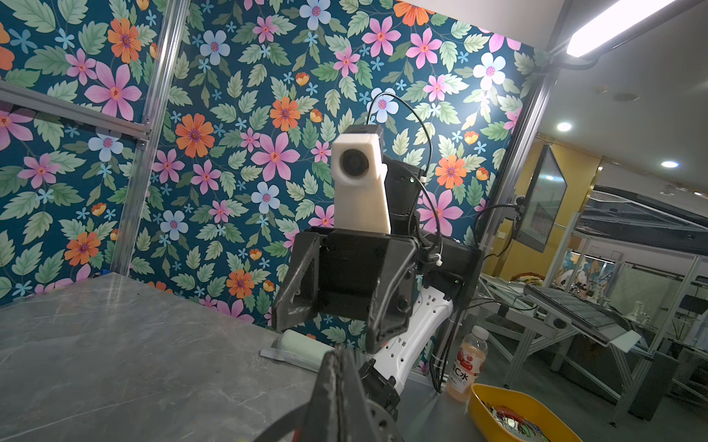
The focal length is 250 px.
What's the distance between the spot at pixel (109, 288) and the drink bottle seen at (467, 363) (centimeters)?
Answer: The distance is about 98.0 centimeters.
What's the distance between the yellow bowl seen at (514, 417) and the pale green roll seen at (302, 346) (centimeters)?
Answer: The distance is about 60.8 centimeters.
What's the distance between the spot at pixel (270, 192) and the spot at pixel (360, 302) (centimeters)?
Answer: The distance is about 60.6 centimeters.
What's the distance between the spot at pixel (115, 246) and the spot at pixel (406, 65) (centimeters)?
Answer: The distance is about 98.6 centimeters.
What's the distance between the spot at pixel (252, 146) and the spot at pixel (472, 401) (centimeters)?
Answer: The distance is about 88.7 centimeters.
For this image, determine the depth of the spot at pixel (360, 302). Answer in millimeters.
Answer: Its depth is about 206 millimeters.
